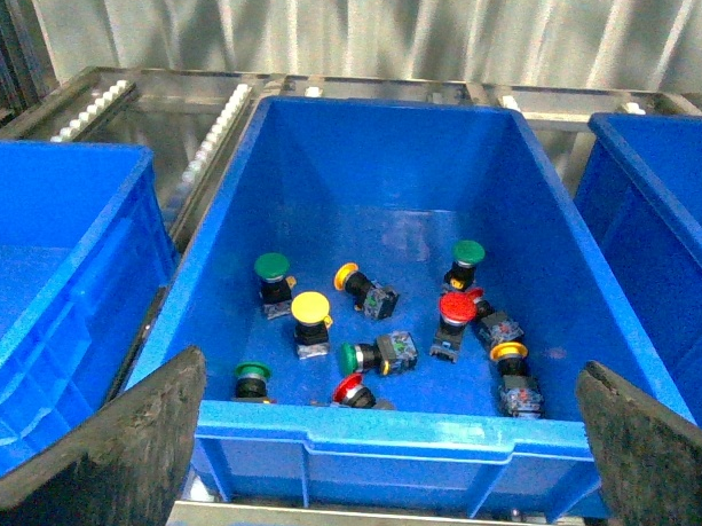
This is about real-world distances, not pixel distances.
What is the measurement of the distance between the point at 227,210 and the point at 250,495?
25.6cm

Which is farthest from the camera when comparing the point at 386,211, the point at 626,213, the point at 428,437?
the point at 386,211

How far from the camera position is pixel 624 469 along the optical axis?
0.278ft

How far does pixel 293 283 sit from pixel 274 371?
0.460ft

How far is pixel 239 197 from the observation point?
0.479 metres

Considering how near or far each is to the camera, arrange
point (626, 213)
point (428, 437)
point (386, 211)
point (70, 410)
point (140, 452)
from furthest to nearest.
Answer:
point (386, 211) > point (626, 213) > point (70, 410) > point (428, 437) > point (140, 452)

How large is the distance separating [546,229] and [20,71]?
106.2cm

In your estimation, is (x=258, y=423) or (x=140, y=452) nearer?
(x=140, y=452)

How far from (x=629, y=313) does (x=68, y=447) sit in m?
0.377

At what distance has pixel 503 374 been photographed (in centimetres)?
48.2

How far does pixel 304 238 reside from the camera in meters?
0.682

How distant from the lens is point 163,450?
81mm

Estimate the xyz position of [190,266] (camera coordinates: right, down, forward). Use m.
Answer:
(-0.131, 0.003, 0.371)

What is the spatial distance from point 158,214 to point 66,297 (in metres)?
0.179

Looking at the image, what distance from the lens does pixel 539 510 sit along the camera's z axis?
14.78 inches

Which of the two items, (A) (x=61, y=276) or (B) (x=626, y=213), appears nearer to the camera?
(A) (x=61, y=276)

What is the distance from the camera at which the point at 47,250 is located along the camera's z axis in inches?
24.81

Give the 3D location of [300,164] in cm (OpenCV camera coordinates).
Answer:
(-7.7, -15.1, 70.2)

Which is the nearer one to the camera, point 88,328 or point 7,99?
point 88,328

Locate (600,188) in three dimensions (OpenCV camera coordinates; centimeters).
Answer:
(32.6, -9.7, 59.6)

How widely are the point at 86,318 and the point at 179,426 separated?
1.202 ft

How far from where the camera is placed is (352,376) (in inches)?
18.02

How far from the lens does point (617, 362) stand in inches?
13.06
